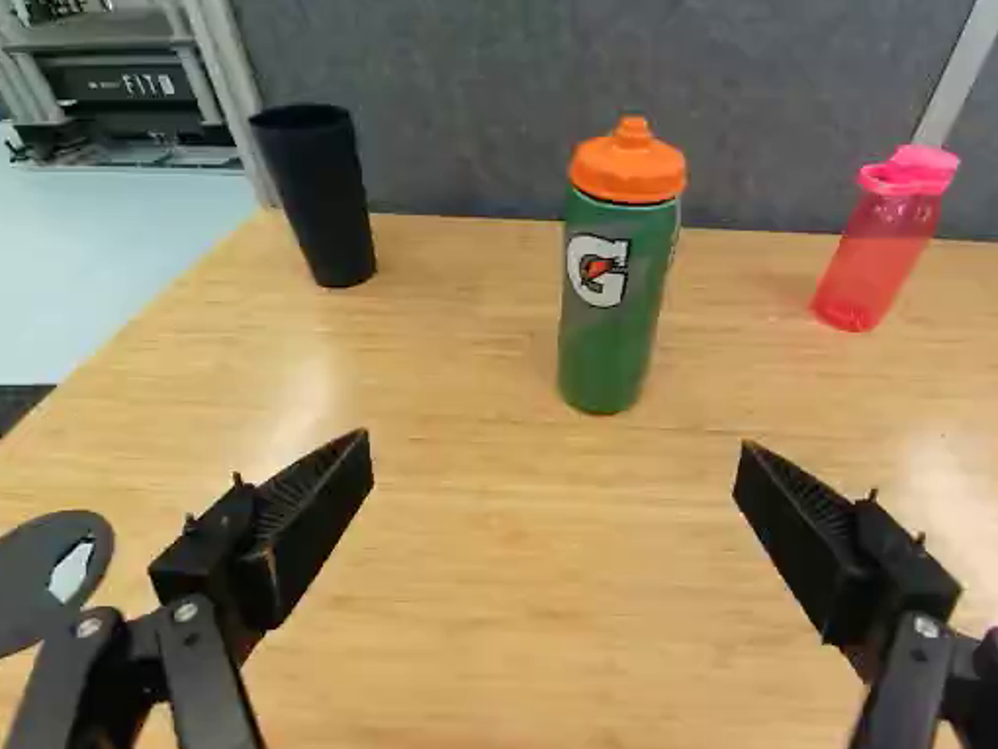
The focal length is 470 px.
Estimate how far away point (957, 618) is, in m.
0.266
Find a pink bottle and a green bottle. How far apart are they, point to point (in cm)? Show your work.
Pink bottle: at (883, 241), depth ~ 40.8 cm
Green bottle: at (615, 306), depth ~ 30.3 cm
Difference in the image plane ~ 25.8 cm
Depth difference = 40.8 - 30.3 = 10.5 cm
Distance = sqrt(difference in the image plane**2 + depth difference**2) = sqrt(25.8**2 + 10.5**2) = 27.9 cm
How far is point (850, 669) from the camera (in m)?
0.246
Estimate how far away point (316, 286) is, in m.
0.496
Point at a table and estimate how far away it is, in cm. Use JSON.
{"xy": [513, 618], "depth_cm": 26.0}
